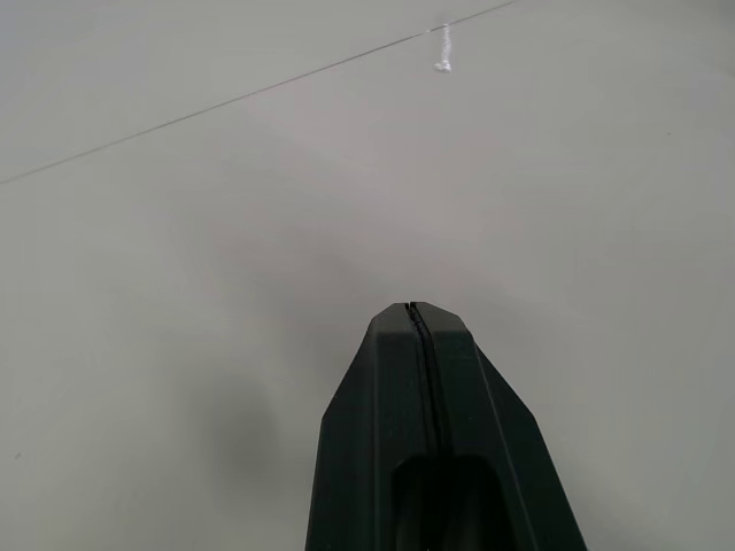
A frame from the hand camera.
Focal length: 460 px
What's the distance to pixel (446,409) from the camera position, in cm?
6.1 centimetres

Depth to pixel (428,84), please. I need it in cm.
24.8 centimetres

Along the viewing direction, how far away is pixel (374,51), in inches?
10.8 inches

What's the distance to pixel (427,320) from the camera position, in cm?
7.8 centimetres

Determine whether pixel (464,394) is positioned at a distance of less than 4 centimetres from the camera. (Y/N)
N

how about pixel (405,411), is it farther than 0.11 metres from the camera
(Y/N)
N

